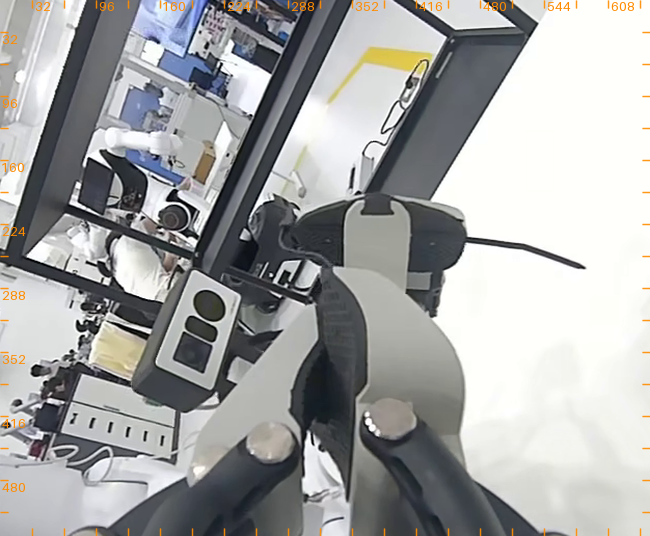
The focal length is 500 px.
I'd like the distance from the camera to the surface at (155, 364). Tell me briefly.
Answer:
22.8 cm or so.
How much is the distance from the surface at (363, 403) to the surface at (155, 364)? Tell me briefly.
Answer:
Close to 16.5 cm.
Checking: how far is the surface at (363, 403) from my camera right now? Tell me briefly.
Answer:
Looks like 8.7 cm.
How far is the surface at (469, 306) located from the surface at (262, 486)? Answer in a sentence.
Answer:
They're about 41.4 cm apart.
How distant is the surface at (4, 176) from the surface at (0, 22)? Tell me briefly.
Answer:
Best guess: 138.4 cm.
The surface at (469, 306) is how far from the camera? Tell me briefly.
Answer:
Estimated at 46.6 cm.
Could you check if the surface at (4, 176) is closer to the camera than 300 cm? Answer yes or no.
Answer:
No
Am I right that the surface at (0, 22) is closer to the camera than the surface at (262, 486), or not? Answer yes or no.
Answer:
No
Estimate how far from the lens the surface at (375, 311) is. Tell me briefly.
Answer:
Approximately 10.0 cm.
